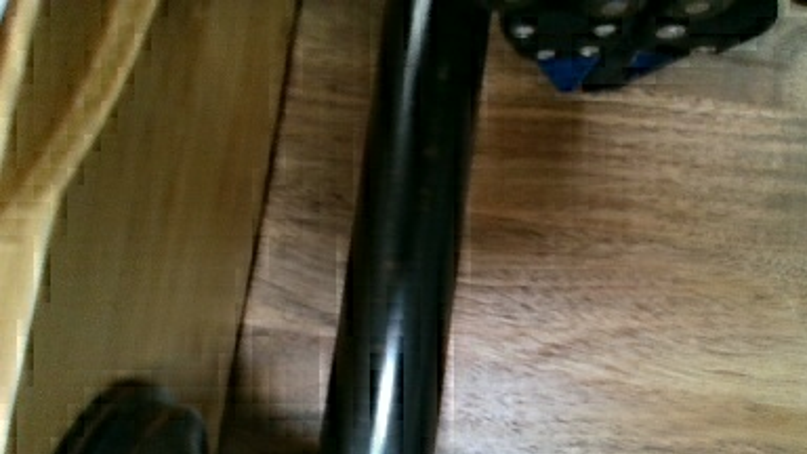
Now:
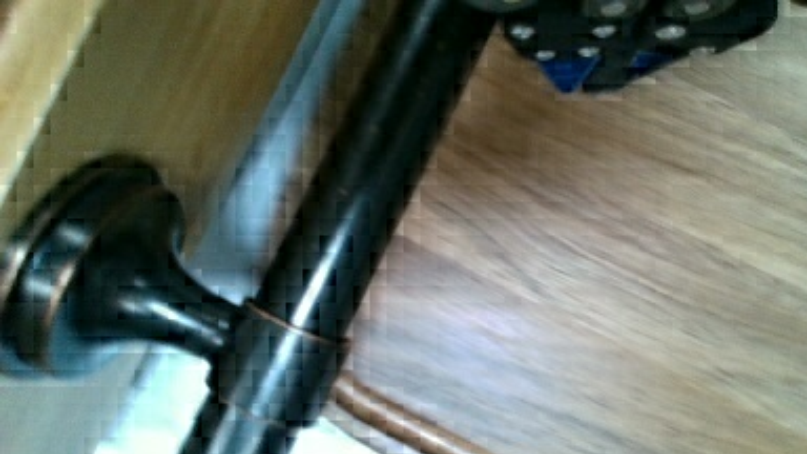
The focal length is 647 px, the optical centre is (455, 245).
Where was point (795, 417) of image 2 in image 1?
[652, 370]
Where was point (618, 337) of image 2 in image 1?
hidden
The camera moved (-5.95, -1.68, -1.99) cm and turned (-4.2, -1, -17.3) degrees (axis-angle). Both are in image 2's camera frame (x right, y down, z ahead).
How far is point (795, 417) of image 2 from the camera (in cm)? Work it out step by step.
In image 1: (652, 370)
Lens distortion: small
Without the rotation = (652, 370) rotated by (4.2, 1, 17.3) degrees = (623, 376)
Parallax in x = 623 - 795 = -172 px
Pixels from centre = 623 - 455 = 168 px
Depth = (focal length * move right - pixels from centre * move ahead) / parallax = (647 * (-5.95) - 168 * (-1.99)) / (-172) = (-3849.65 - (-334.32)) / (-172) = -3515.33 / (-172) = 20.4 cm
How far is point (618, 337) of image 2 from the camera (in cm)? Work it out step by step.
In image 1: hidden, so can't triangulate
Depth by eye: about 20.7 cm
